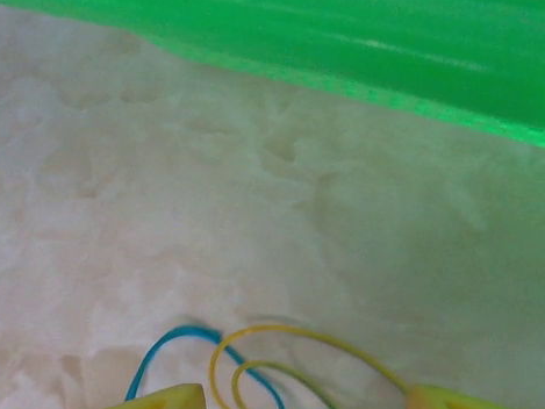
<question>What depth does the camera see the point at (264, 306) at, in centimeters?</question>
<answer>15.7</answer>
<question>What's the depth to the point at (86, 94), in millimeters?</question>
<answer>213</answer>
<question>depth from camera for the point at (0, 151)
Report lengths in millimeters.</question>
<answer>222</answer>
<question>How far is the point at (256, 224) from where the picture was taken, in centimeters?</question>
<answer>16.7</answer>
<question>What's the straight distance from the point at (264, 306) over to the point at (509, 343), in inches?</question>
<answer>3.1</answer>
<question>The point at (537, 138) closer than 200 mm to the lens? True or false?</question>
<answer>True</answer>
